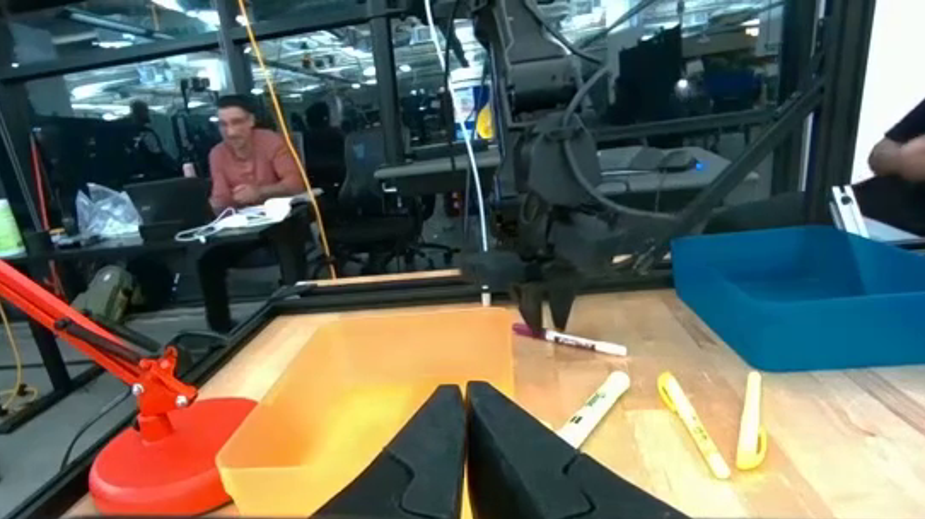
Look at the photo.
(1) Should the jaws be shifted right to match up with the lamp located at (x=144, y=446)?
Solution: No
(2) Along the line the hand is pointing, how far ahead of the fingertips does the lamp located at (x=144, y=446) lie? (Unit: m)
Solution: About 0.284 m
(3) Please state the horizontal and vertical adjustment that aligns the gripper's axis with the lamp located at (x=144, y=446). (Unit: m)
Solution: Left 0.230 m; down 0.197 m
